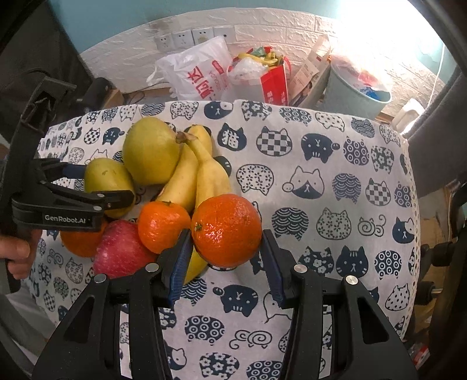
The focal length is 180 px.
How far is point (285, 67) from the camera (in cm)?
45.5
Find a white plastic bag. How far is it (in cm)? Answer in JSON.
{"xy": [195, 72], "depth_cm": 53.0}
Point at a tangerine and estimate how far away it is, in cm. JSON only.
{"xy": [80, 243], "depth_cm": 14.5}
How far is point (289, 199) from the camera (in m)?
0.192
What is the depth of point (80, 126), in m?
0.255
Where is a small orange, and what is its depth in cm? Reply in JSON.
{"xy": [226, 223], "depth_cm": 10.0}
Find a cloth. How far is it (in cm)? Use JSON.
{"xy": [329, 181], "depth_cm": 18.6}
